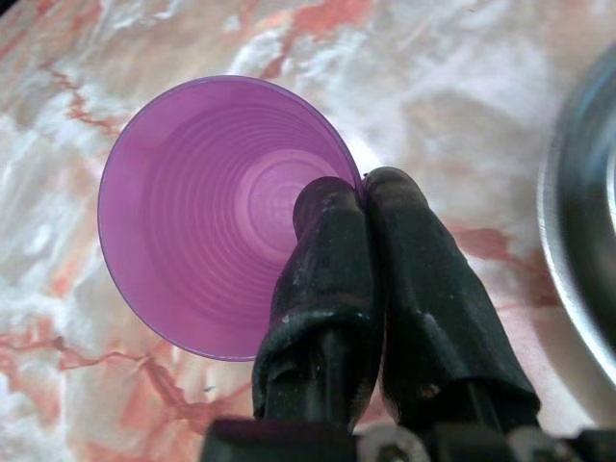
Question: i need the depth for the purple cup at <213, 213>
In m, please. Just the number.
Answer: 0.143

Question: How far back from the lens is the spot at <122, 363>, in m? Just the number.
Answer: 0.212

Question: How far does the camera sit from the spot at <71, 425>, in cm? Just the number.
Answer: 20.7

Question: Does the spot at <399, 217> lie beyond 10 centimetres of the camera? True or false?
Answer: False

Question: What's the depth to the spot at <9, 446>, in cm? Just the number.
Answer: 21.9

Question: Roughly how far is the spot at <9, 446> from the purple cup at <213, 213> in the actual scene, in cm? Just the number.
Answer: 20.4

